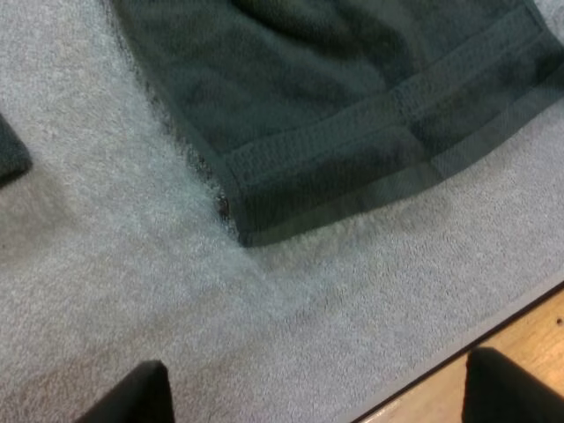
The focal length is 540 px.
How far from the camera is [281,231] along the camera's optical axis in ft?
1.058

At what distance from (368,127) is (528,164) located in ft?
0.363

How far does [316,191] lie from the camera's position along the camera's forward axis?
329 mm

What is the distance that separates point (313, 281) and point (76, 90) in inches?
7.08

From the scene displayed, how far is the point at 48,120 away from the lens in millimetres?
313

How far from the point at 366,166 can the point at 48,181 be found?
0.188 meters

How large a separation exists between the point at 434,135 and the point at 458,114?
0.91 inches

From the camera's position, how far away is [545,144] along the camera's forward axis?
0.362 metres

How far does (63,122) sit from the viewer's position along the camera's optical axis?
1.031 ft

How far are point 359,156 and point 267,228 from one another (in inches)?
2.95

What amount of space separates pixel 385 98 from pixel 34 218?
0.223 meters

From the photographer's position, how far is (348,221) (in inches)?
13.03

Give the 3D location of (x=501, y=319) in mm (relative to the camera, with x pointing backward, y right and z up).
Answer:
(-342, 133, -62)

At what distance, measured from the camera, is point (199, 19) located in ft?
1.107

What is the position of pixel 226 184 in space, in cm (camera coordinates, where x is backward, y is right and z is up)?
(-31.7, -3.9, 2.2)

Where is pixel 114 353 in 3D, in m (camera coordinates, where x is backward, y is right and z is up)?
(-0.297, -0.098, -0.073)

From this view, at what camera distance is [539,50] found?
373 mm

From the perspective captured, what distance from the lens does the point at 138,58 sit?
32.6cm
